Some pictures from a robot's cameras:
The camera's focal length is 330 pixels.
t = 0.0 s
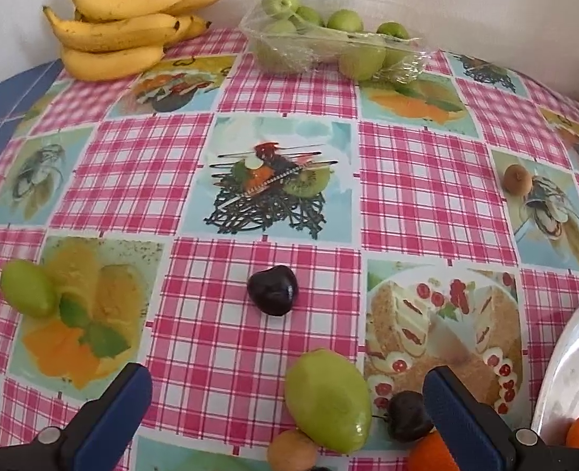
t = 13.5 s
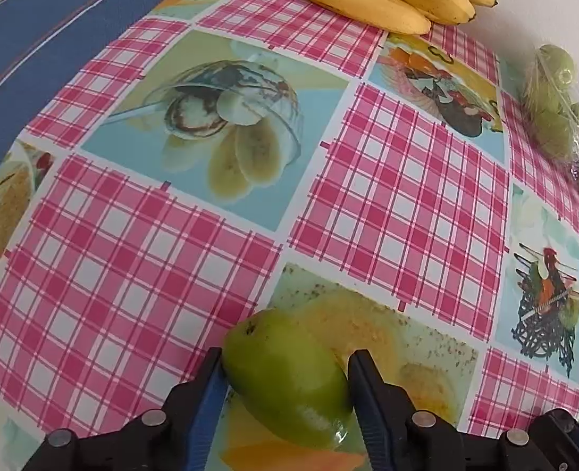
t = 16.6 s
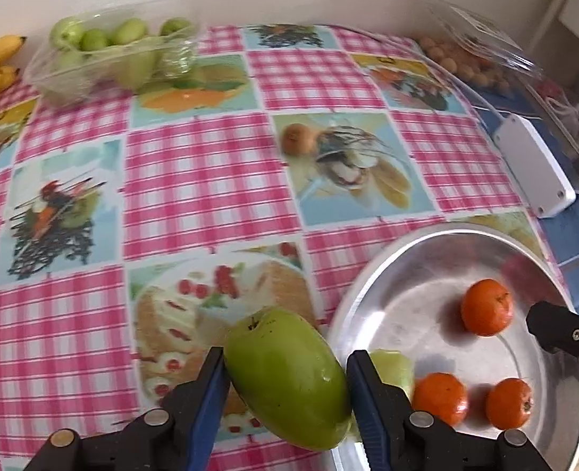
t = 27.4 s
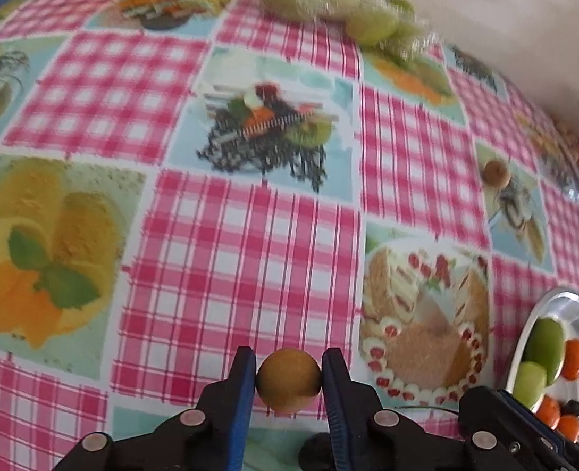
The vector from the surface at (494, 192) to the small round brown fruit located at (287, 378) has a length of 26 cm.
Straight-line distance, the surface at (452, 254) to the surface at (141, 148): 22 cm.
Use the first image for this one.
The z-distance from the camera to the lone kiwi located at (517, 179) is 21 cm.
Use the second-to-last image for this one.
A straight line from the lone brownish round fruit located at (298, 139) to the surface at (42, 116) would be 27 cm long.
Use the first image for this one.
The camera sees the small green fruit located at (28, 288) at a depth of 16 cm.
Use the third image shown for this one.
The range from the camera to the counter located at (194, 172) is 24 cm.
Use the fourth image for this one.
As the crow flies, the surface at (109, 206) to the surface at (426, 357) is 21 cm.
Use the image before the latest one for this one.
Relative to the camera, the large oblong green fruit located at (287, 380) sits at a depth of 9 cm.
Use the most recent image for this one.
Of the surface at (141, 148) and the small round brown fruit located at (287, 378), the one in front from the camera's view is the small round brown fruit located at (287, 378).
